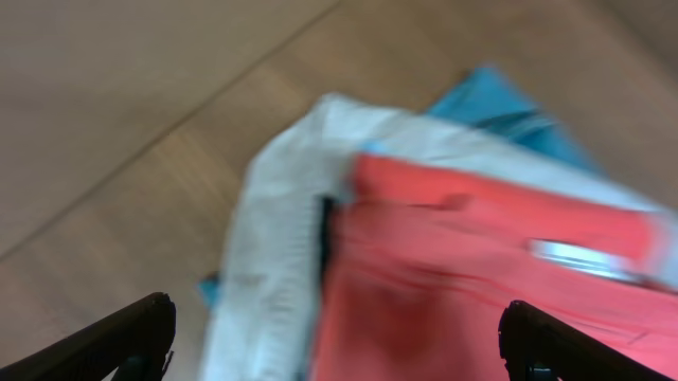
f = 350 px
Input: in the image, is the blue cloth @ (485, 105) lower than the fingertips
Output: No.
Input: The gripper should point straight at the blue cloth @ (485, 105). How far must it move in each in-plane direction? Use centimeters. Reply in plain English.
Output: 12.4 centimeters right and 1.0 centimeters up.
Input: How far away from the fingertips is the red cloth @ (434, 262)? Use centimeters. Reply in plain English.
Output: About 10.1 centimeters straight-line.
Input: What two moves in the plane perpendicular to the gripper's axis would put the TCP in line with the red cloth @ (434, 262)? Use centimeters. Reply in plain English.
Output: Move the gripper 5.1 centimeters right and 4.2 centimeters down.
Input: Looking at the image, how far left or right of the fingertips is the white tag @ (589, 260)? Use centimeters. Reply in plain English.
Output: 13.9 centimeters right or so.
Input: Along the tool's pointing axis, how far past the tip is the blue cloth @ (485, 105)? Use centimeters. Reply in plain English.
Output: The blue cloth @ (485, 105) is 22.4 centimeters ahead.
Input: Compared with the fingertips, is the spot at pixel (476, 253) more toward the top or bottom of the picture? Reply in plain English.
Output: The spot at pixel (476, 253) is nearer the top of the picture than the fingertips.
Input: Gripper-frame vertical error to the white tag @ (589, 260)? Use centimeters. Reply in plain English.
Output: For the arm to point straight at the white tag @ (589, 260), its up/down shift in gripper coordinates is 4.5 centimeters down.
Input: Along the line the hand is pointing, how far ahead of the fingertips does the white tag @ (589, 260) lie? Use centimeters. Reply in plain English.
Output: Approximately 8.2 centimeters.
